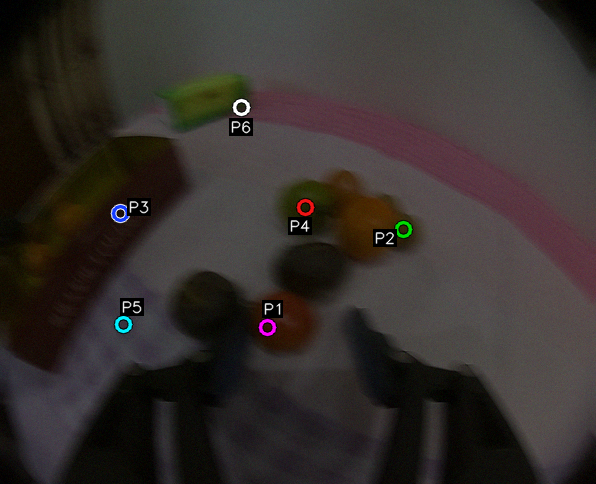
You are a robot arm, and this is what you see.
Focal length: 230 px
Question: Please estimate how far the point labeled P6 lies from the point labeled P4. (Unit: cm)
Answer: 29.5 cm

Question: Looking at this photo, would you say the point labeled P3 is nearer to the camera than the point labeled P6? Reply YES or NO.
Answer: YES

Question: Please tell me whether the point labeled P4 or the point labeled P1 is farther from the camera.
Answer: The point labeled P4

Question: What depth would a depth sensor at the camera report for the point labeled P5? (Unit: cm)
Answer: 11.5 cm

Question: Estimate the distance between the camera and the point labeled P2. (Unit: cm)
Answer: 13.9 cm

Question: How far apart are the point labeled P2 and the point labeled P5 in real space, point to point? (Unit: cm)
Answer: 19.8 cm

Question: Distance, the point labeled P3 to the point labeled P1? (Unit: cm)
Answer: 13.6 cm

